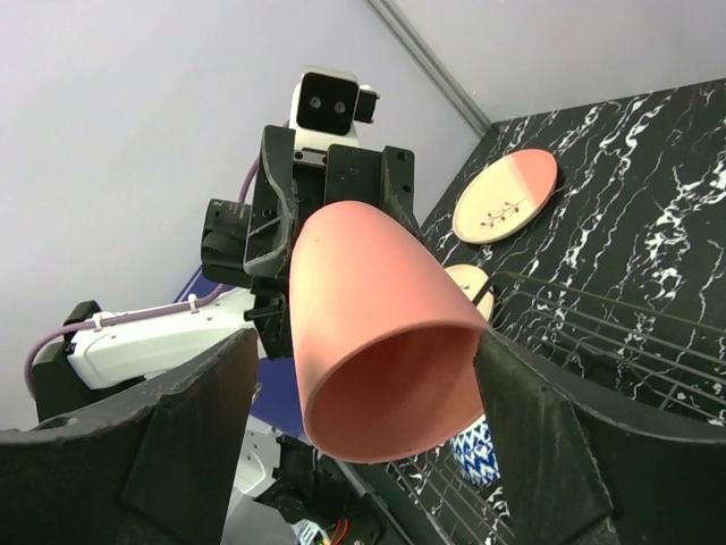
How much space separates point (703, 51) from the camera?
588mm

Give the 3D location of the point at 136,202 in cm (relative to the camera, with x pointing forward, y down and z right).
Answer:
(73.4, -12.4, -38.4)

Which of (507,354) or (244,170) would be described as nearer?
(507,354)

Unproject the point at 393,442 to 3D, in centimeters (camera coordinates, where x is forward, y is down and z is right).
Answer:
(17.4, 6.5, 1.0)

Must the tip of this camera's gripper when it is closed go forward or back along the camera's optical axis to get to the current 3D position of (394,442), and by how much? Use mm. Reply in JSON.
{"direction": "forward", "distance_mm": 25}

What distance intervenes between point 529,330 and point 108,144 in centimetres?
69.9

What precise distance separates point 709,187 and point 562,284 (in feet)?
0.651

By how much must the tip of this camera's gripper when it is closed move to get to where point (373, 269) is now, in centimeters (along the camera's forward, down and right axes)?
(0.6, -2.2, 0.4)

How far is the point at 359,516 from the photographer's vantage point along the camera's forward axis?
1.978 feet

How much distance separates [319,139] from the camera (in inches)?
13.02

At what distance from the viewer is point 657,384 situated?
0.437m

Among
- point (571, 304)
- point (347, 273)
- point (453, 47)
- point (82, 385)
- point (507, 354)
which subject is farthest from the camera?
point (453, 47)

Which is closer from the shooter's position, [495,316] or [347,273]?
[347,273]

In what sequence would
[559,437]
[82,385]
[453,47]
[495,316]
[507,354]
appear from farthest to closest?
[453,47], [495,316], [82,385], [507,354], [559,437]

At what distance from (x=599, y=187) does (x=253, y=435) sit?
592mm

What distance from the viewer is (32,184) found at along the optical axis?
669 millimetres

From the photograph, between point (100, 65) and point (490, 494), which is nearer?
point (490, 494)

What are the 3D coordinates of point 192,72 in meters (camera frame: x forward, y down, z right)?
(0.737, -0.343, -0.293)

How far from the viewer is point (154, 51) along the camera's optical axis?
70.9 centimetres

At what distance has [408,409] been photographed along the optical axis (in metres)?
0.184

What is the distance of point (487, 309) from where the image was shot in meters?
0.654

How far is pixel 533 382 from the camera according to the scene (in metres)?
0.095

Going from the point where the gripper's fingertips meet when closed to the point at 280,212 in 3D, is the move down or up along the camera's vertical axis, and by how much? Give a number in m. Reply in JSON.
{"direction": "up", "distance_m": 0.054}

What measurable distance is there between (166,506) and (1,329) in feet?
2.621

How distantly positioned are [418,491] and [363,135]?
650 mm

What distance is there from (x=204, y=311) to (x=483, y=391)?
33.9 centimetres

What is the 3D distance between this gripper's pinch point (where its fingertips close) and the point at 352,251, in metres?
0.036
